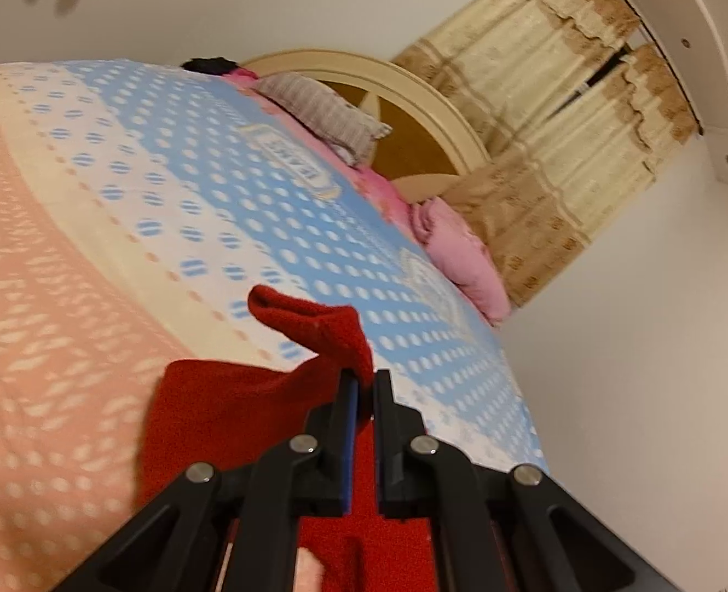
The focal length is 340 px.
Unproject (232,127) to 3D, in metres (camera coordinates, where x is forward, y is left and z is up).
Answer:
(0.681, 0.314, 0.402)

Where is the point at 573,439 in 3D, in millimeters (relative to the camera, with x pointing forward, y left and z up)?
(1367, -1086, -744)

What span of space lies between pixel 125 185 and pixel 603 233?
2270 millimetres

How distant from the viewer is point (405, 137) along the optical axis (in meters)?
1.498

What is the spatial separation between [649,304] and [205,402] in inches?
80.06

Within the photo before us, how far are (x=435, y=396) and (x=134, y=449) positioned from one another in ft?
1.567

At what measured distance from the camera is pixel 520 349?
190.8 centimetres

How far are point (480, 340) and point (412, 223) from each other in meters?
0.617

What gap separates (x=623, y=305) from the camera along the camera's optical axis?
58.32 inches

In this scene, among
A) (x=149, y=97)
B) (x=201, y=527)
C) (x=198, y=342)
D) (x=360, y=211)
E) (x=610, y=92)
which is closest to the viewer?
(x=201, y=527)

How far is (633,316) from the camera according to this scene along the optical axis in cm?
140.7

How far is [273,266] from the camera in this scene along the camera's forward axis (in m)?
0.437

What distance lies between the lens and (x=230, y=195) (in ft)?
1.561

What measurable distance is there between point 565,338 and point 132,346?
2.051 m

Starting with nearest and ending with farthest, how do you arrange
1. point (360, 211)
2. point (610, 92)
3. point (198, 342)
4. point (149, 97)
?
point (198, 342)
point (149, 97)
point (360, 211)
point (610, 92)

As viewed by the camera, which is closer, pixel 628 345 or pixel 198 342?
pixel 198 342

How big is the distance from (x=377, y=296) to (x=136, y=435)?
0.516 m

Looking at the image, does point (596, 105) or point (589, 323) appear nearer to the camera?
point (596, 105)

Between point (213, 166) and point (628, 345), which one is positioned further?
point (628, 345)

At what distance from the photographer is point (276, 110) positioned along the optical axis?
109.8cm

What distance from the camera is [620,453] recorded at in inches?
43.47

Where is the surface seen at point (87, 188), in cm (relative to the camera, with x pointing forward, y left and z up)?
(25.3, 29.6, 11.4)

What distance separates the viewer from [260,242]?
450 millimetres
